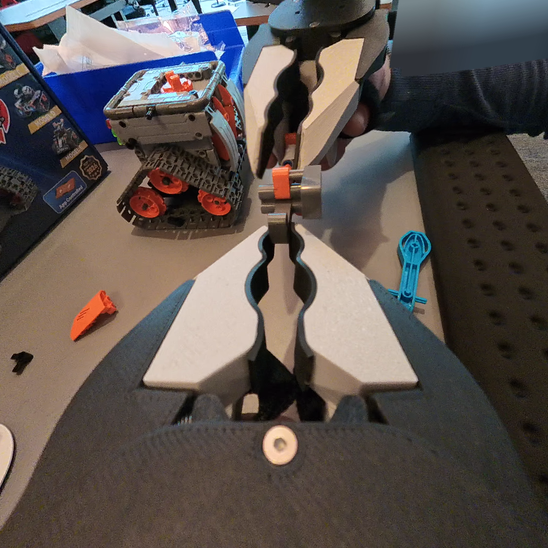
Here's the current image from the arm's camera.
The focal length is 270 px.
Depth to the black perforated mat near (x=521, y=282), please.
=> 18.9 centimetres
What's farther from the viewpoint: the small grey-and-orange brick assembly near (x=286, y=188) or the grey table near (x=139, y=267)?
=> the grey table
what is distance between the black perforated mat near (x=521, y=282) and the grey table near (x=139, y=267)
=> 32.2 centimetres
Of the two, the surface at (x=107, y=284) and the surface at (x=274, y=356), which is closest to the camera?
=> the surface at (x=274, y=356)
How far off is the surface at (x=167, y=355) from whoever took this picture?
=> 7.2 centimetres
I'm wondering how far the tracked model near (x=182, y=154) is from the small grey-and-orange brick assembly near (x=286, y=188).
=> 18.2 centimetres
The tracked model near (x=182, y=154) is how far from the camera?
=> 25.6 centimetres
